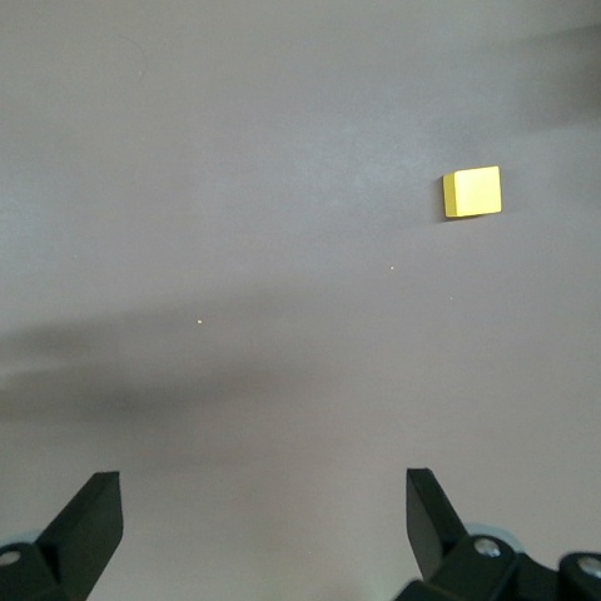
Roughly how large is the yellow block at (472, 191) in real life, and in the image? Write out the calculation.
Actual size: about 5.8 cm
Endpoints: (445, 194), (499, 189)
Apparent size = sqrt((499 - 445)^2 + (194 - 189)^2) = 54 px
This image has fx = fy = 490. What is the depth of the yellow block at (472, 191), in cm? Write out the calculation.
Depth = focal length * actual size / apparent size = 490 * 5.8 / 54 = 52.6 cm
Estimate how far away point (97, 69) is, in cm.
56.2
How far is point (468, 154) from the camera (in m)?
0.570
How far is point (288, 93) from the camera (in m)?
0.562
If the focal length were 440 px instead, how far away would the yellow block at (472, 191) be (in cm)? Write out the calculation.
Depth = focal length * actual size / apparent size = 440 * 5.8 / 54 = 47.3 cm
